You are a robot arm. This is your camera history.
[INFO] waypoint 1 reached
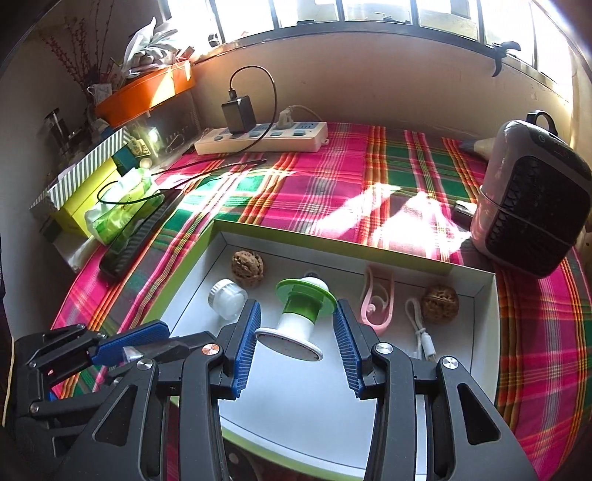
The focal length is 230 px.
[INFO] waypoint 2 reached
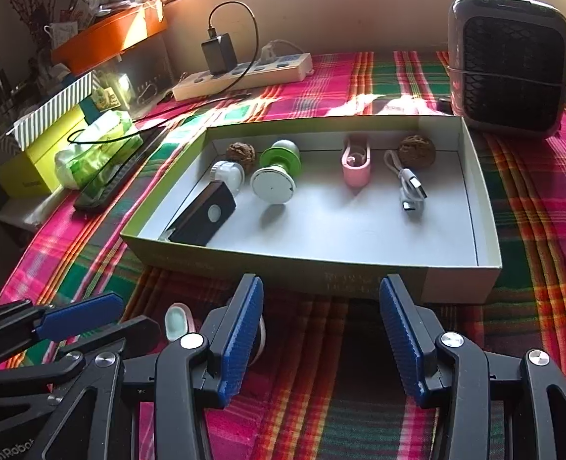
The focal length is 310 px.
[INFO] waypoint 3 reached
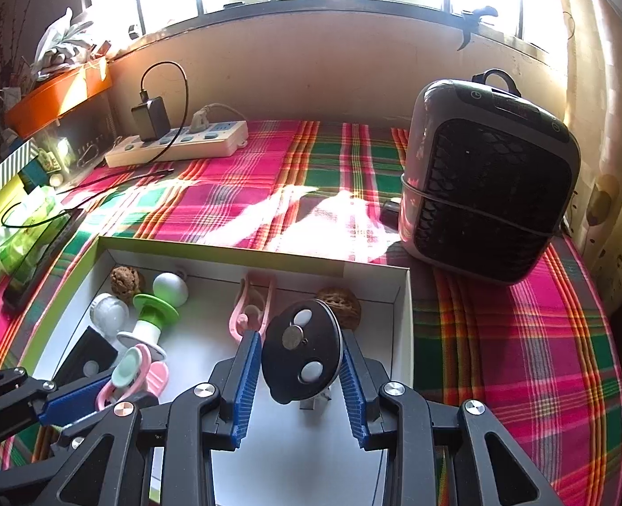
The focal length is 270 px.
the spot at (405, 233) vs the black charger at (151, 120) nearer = the spot at (405, 233)
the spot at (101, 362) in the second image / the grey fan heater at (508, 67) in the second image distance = 30.7 cm
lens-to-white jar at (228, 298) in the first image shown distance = 15.6 cm
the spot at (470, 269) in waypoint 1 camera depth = 12.5 cm
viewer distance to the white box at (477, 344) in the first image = 11.3 cm
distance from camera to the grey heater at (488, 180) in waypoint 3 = 12.8 cm
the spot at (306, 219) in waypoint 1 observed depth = 23.1 cm
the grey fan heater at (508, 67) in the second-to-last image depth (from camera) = 17.1 cm
